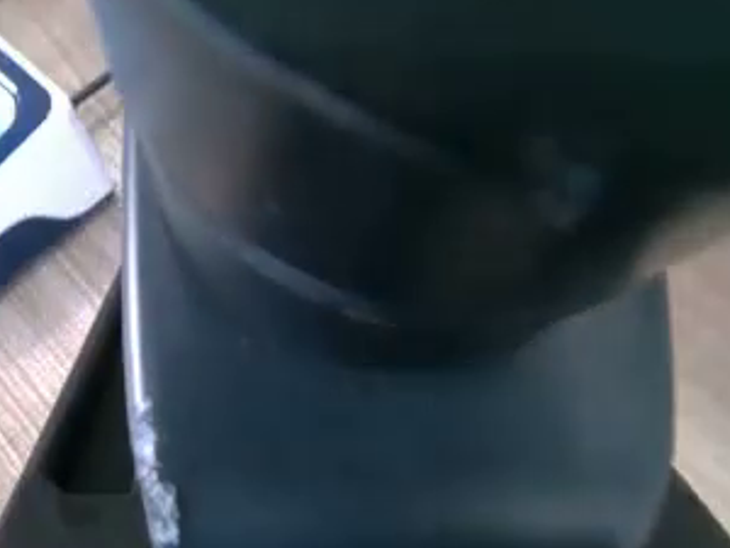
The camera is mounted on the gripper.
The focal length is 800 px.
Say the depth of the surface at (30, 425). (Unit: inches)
About 11.8 inches.
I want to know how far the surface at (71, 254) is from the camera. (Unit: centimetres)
About 33.4 centimetres.
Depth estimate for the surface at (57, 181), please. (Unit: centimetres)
About 30.1 centimetres.
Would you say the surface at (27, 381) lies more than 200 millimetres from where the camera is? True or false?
True.
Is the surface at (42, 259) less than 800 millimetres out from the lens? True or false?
True.
